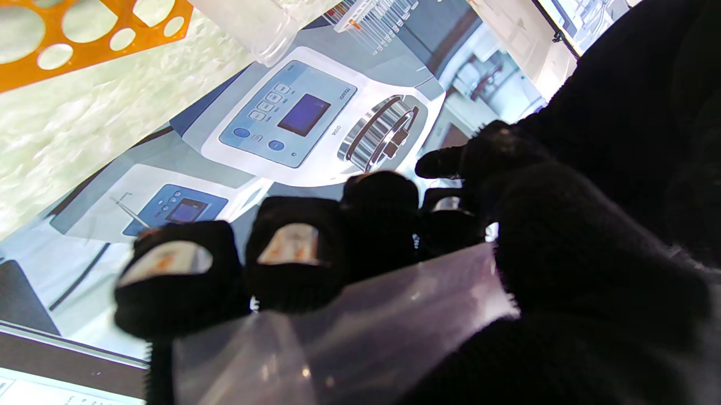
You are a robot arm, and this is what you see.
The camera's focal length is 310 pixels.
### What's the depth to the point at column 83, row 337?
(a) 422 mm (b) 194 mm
a

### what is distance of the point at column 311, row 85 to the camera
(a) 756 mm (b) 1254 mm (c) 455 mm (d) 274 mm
a

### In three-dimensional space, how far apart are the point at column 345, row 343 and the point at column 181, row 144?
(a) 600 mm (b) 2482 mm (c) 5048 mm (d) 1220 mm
a

